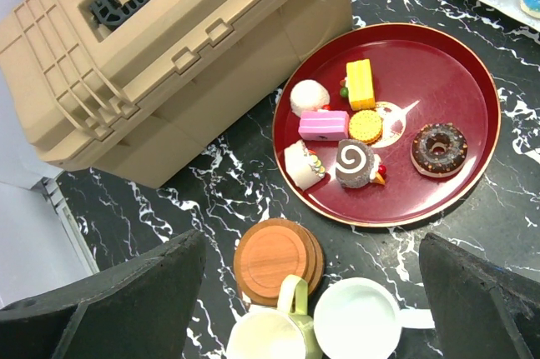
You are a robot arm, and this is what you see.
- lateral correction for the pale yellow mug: Left: 38 mm
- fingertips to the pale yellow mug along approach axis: 24 mm
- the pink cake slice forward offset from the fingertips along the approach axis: 308 mm
